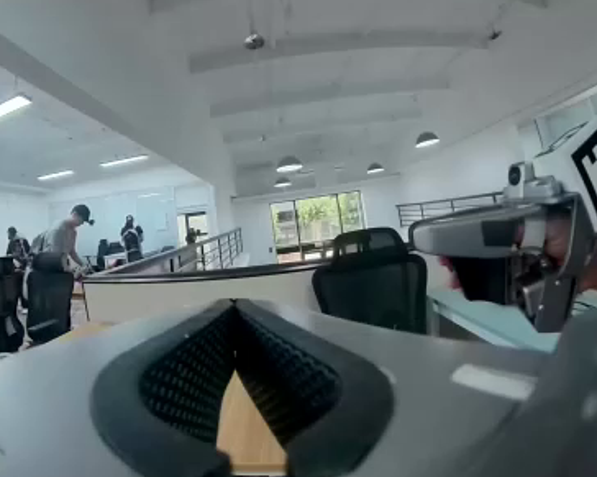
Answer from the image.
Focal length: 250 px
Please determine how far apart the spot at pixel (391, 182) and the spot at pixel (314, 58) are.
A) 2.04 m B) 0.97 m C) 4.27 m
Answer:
C
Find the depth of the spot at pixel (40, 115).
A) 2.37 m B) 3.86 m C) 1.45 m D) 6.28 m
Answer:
A
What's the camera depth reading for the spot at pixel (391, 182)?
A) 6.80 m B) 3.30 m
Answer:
A
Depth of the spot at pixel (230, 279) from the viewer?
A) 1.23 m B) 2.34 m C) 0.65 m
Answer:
A
